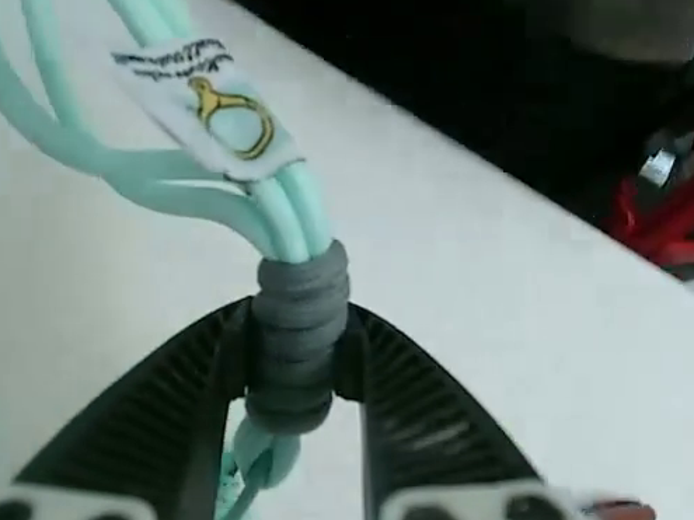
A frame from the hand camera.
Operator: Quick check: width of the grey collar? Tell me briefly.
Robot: Somewhere near 1.7 cm.
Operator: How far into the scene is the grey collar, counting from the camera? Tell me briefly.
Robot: Estimated at 12.1 cm.
